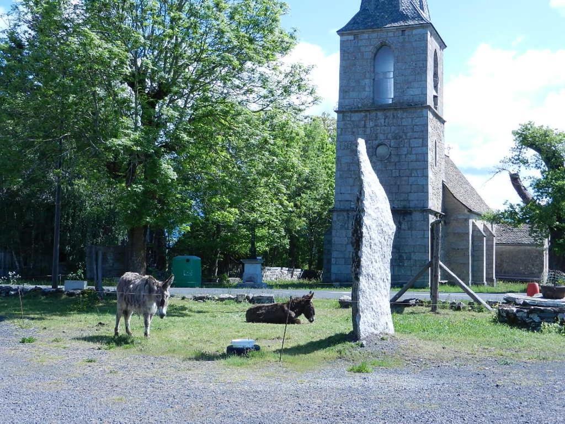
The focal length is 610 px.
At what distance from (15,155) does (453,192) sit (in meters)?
23.4

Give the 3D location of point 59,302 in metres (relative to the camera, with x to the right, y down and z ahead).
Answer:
(-7.17, 2.92, 19.78)

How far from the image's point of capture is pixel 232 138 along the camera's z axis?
1958cm

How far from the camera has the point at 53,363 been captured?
10094 mm

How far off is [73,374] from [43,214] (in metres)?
25.1

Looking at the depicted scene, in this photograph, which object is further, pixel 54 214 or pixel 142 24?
pixel 54 214

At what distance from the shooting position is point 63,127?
18344 mm

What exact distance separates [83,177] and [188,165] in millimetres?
6349

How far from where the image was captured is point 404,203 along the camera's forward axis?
3011cm

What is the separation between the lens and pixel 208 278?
112 feet

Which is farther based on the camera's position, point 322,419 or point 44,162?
point 44,162

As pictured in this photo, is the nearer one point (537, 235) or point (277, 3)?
point (277, 3)

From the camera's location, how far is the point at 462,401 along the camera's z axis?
746 centimetres

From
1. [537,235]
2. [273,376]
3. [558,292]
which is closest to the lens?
[273,376]

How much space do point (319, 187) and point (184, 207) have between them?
25.2m

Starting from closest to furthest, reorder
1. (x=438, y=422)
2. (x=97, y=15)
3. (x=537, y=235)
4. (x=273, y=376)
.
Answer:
(x=438, y=422) → (x=273, y=376) → (x=97, y=15) → (x=537, y=235)

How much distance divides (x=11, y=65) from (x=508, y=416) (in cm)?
1617

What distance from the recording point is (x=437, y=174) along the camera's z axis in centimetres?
3209

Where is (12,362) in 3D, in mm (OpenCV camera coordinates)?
(-4511, 2511, 10258)

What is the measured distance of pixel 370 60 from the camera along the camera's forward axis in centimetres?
3128

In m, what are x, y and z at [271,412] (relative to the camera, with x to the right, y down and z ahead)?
(-0.13, 2.28, 7.01)

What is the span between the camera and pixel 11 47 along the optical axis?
61.4ft

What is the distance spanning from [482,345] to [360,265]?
9.33 ft
